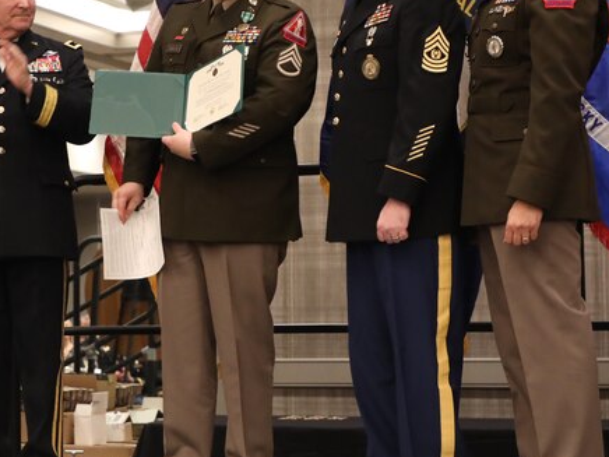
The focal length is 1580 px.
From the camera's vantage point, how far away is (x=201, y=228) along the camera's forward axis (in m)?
3.82

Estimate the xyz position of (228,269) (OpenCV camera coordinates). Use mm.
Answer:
(-186, 99, 3850)

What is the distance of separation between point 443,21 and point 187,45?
697 millimetres

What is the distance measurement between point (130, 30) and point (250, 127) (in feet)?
18.8

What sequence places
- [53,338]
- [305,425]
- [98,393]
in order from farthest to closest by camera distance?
[98,393]
[305,425]
[53,338]

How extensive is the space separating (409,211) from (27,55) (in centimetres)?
115

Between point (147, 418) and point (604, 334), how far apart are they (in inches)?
96.9

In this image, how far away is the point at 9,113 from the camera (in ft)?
13.3

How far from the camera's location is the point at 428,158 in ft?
11.8

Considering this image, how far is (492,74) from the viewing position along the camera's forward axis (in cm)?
360

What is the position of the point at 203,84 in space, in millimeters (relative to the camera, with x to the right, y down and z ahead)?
(-245, -347, 3810)

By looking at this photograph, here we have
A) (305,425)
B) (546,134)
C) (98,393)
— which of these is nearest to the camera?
(546,134)

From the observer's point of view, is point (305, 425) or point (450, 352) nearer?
point (450, 352)

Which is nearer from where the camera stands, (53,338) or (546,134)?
(546,134)

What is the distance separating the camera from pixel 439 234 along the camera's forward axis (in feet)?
12.1

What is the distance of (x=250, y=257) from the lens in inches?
151

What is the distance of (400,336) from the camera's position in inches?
145

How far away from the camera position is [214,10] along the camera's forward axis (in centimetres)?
400

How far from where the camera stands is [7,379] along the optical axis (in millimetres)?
4129

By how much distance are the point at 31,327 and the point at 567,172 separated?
144 centimetres

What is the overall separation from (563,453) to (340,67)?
3.45 ft

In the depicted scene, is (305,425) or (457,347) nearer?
(457,347)

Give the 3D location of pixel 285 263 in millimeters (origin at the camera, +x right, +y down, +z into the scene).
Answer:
(-82, 149, 6780)
